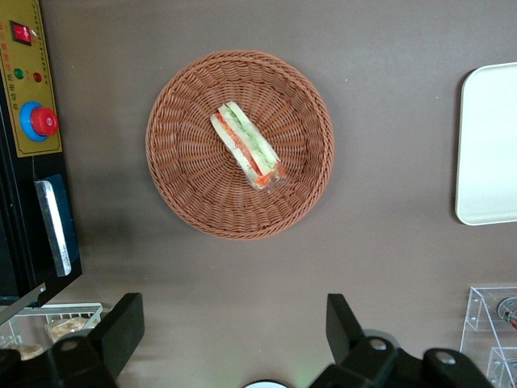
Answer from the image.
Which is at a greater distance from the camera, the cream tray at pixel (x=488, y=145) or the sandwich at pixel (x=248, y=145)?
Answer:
the cream tray
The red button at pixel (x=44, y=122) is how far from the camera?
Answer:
46 cm
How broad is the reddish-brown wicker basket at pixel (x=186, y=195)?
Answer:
29 cm
